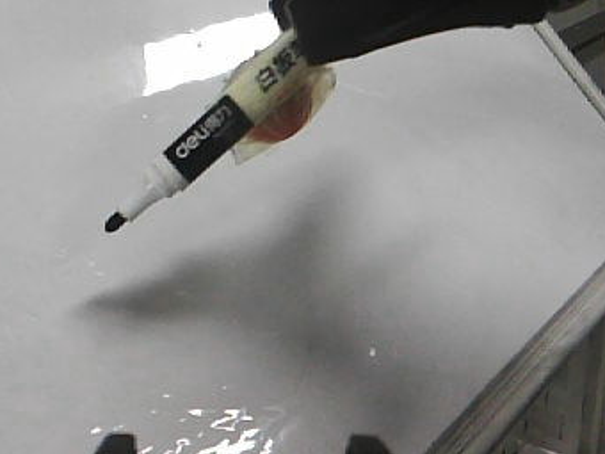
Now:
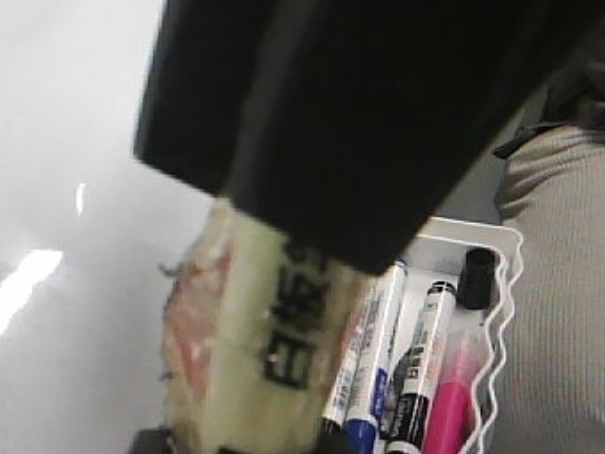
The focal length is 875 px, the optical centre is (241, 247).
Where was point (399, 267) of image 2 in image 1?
out of view
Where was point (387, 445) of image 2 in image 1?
out of view
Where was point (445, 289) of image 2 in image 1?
out of view
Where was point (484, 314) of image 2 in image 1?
out of view
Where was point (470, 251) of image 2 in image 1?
out of view
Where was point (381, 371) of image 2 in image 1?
out of view
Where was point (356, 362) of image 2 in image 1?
out of view
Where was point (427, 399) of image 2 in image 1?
out of view
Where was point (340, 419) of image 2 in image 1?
out of view
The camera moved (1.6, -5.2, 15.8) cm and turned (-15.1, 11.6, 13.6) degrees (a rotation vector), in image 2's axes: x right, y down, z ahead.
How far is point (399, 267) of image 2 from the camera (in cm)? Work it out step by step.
In image 1: out of view, so can't triangulate
Depth by eye ~ 47.6 cm
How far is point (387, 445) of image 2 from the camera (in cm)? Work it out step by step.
In image 1: out of view, so can't triangulate
Depth by eye ~ 38.7 cm
